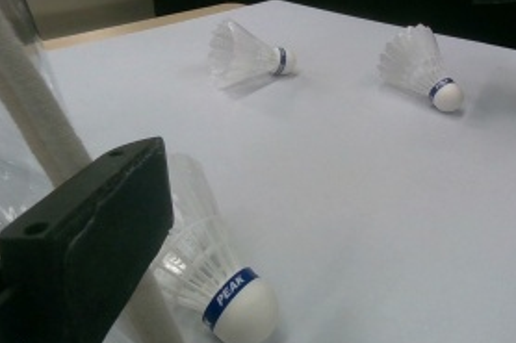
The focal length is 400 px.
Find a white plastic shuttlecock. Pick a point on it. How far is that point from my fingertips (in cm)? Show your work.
Where the fingertips would meet: at (353, 152), depth ≈ 11.4 cm
White plastic shuttlecock: at (412, 71), depth ≈ 36.0 cm
Ahead = object depth - fingertip depth = 36.0 - 11.4 = 24.6 cm
Right of the fingertips ≈ 7.4 cm
Down from the fingertips ≈ -5.7 cm
Straight-line distance = √(ahead² + right² + down²) = √(24.6² + 7.4² + (-5.7)²) = 26.3 cm
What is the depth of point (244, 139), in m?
0.292
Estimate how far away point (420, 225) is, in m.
0.226
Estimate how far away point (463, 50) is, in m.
0.504
